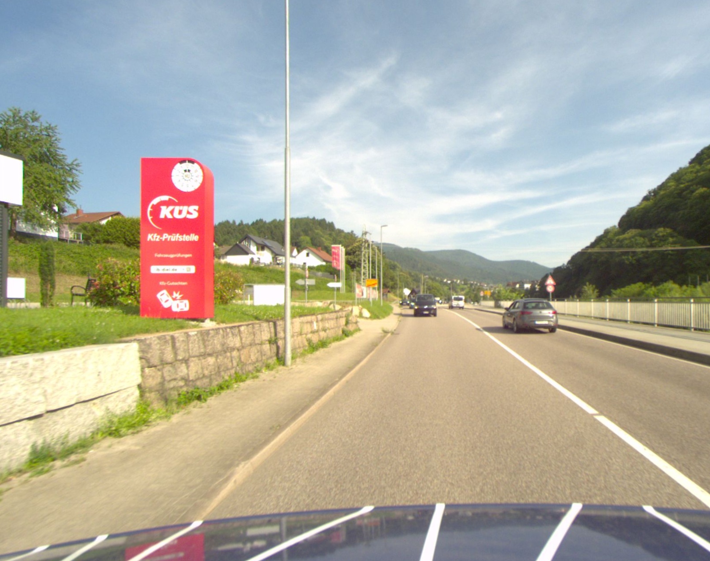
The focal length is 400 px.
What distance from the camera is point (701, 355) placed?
25.9ft

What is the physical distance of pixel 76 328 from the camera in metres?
7.27

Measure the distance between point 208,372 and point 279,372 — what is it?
2.29 m

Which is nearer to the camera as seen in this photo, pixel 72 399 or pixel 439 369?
pixel 72 399

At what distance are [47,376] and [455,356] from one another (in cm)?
865

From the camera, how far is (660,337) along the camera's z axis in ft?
37.1

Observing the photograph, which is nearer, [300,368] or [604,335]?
[300,368]

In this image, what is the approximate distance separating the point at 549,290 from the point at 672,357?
23.1 m

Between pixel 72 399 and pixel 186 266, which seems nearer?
pixel 72 399

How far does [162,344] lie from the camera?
260 inches

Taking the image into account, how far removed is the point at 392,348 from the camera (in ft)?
44.5

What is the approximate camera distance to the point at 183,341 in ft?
22.8

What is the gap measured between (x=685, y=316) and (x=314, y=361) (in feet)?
41.8

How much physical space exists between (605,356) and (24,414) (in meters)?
10.8

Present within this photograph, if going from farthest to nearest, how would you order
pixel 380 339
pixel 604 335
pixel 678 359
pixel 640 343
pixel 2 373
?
1. pixel 380 339
2. pixel 604 335
3. pixel 640 343
4. pixel 678 359
5. pixel 2 373

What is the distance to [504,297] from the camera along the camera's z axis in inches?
2072

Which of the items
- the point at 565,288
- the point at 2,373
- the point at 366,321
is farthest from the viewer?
the point at 565,288

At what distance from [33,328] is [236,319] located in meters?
3.66

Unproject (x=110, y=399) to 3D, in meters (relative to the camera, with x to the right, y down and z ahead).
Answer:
(-2.57, 1.33, 5.07)

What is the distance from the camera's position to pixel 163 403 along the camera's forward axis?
19.0 feet

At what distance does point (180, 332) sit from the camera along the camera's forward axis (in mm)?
7545

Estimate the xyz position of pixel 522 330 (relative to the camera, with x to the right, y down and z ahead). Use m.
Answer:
(6.63, 1.95, 14.72)

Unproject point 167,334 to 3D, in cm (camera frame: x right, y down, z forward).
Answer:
(-282, 88, 718)
